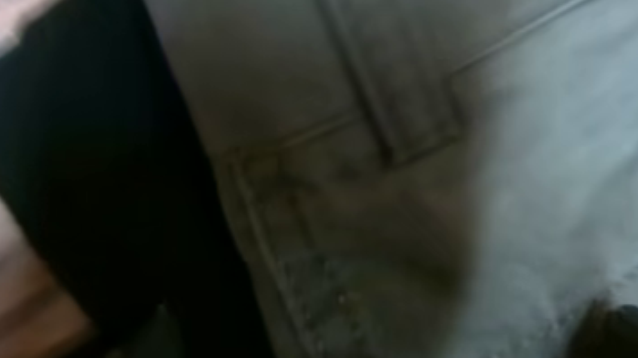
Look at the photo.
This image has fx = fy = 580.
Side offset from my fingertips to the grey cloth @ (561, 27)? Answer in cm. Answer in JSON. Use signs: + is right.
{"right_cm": 2.9}
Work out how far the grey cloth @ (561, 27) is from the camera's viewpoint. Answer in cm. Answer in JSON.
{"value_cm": 9.7}
